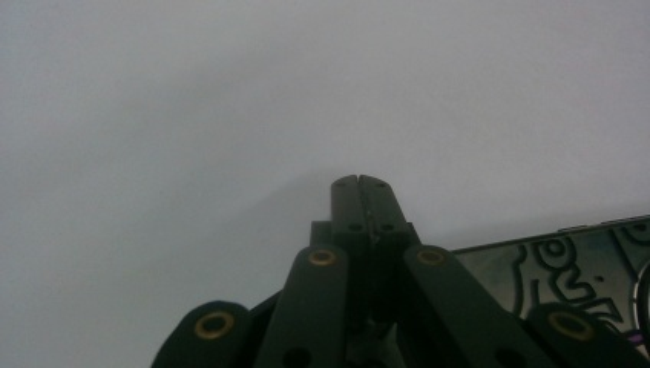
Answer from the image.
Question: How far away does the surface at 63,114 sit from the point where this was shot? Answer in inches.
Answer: Close to 5 inches.

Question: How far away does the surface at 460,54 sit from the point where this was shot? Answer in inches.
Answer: Close to 6 inches.

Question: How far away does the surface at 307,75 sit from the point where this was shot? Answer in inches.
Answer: Close to 6 inches.

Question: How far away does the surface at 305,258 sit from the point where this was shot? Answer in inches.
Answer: Close to 3 inches.

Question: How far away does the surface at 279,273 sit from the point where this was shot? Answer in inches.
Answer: Close to 4 inches.

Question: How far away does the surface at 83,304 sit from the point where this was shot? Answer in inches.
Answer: Close to 4 inches.

